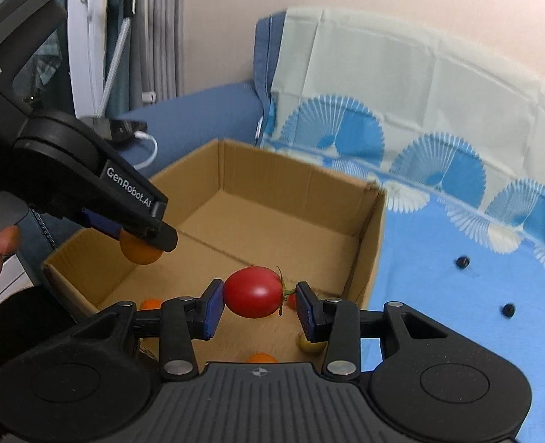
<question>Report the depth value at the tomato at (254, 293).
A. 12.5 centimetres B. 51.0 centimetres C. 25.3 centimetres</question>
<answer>A. 12.5 centimetres</answer>
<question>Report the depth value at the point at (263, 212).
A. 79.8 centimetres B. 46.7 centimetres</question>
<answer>B. 46.7 centimetres</answer>
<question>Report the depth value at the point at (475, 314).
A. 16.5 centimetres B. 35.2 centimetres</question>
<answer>B. 35.2 centimetres</answer>
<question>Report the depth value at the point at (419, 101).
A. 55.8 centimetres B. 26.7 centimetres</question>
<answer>A. 55.8 centimetres</answer>
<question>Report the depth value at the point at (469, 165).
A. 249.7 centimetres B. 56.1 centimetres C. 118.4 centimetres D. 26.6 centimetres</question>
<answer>B. 56.1 centimetres</answer>
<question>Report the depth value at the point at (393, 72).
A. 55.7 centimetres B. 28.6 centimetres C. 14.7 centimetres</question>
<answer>A. 55.7 centimetres</answer>
